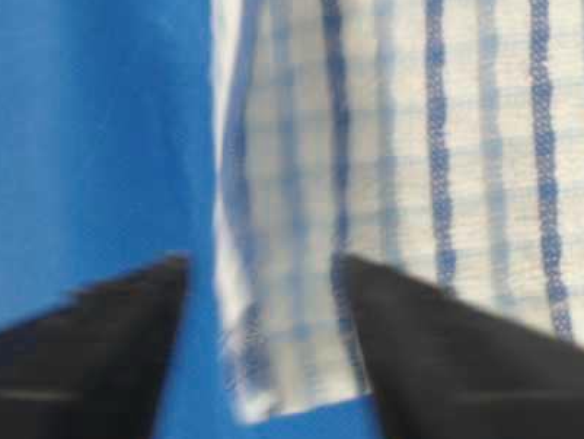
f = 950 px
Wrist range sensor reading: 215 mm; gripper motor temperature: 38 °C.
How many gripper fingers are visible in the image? Two gripper fingers are visible.
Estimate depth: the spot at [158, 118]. 256 millimetres.
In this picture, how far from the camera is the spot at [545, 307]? 247 millimetres.
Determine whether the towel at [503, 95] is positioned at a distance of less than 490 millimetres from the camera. Yes.
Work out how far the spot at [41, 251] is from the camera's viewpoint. 255 millimetres.
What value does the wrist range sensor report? The wrist range sensor reports 215 mm.
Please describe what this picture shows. The picture shows a close view of a white cloth with blue stripes and checks lying on a blue surface, with blurry dark gripper fingers at the lower edge.
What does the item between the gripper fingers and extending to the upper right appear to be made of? It appears to be made of woven fabric.
